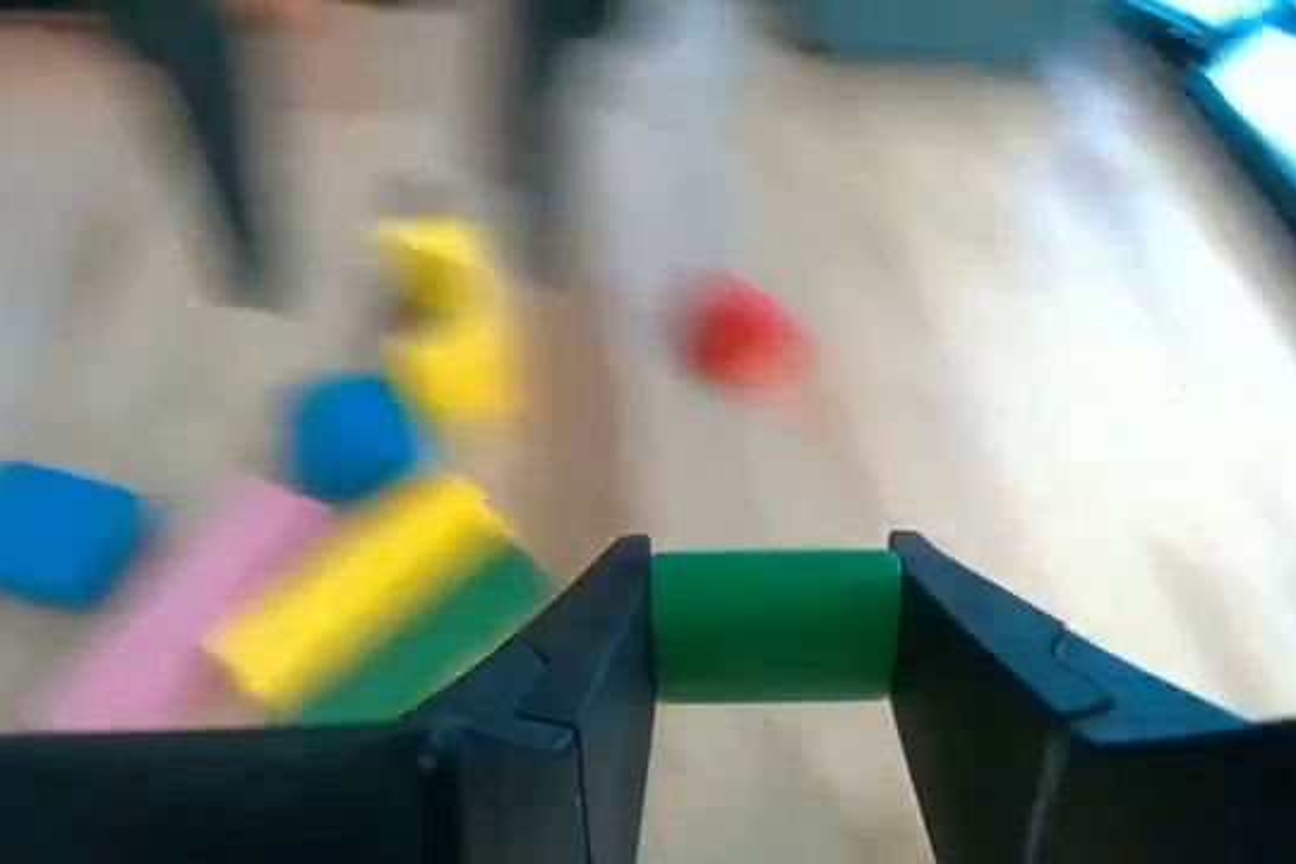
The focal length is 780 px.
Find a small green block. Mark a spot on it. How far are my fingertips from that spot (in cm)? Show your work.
Where the fingertips would meet: pixel (775, 566), depth ≈ 10.9 cm
Small green block: pixel (774, 627), depth ≈ 9.3 cm
Ahead = object depth - fingertip depth = 9.3 - 10.9 = -1.6 cm
Right of the fingertips ≈ -0.2 cm
Down from the fingertips ≈ 0.5 cm
Distance = sqrt(ahead^2 + right^2 + down^2) = sqrt((-1.6)^2 + (-0.2)^2 + 0.5^2) = 1.7 cm
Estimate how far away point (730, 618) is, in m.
0.094
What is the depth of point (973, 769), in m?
0.074
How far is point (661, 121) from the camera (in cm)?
36.0
